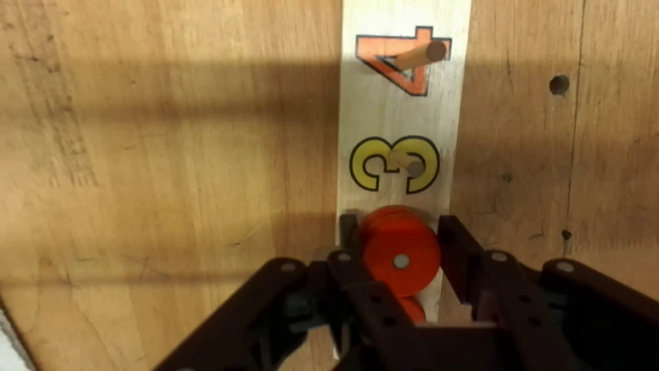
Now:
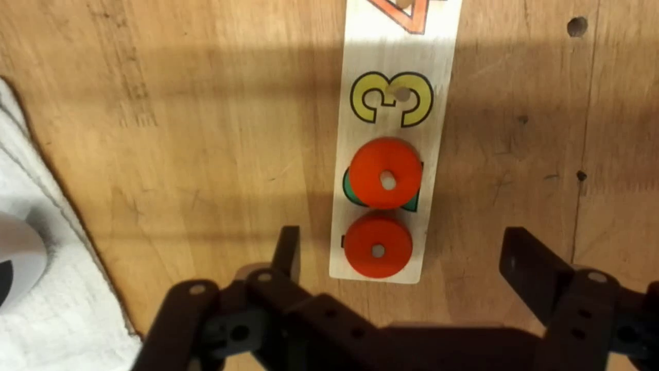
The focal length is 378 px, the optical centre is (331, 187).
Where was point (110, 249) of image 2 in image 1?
[35, 330]
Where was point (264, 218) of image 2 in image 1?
[226, 288]
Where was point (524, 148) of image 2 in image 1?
[509, 207]
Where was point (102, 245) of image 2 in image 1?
[25, 326]
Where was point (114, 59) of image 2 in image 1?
[44, 109]
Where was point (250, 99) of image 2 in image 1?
[210, 155]
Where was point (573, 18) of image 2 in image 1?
[555, 77]
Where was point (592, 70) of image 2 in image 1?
[575, 129]
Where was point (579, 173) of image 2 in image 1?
[564, 232]
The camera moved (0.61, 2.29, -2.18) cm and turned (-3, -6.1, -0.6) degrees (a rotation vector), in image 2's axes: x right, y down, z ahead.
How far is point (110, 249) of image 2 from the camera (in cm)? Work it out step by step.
Same point in image 1: (35, 330)
Lens distortion: small
With the camera's turn undone = (35, 330) rotated by (3, 6.1, 0.6) degrees = (98, 296)
Disparity in y = 296 - 249 = 47 px
Pixels from centre = 296 - 187 = 109 px
Depth = (focal length * move down - pixels from centre * move ahead) / disparity = (378 * 2.29 - 109 * (-2.18)) / 47 = (865.62 - (-237.62)) / 47 = 1103.24 / 47 = 23.5 cm
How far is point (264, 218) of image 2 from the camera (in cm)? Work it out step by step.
Same point in image 1: (226, 288)
Lens distortion: small
With the camera's turn undone = (226, 288) rotated by (3, 6.1, 0.6) degrees = (268, 264)
Disparity in y = 264 - 218 = 46 px
Pixels from centre = 264 - 187 = 77 px
Depth = (focal length * move down - pixels from centre * move ahead) / disparity = (378 * 2.29 - 77 * (-2.18)) / 46 = (865.62 - (-167.86)) / 46 = 1033.48 / 46 = 22.5 cm
